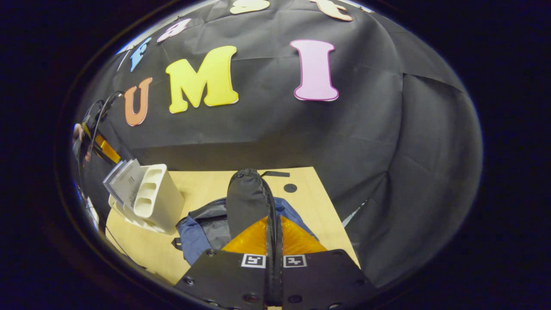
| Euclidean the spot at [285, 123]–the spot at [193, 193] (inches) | 20.6 |
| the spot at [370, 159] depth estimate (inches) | 22.2 |
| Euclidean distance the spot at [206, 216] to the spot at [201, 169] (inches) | 15.5 |
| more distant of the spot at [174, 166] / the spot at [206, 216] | spot at [174, 166] |
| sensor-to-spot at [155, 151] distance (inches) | 23.7 |
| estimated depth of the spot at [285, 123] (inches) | 20.5 |
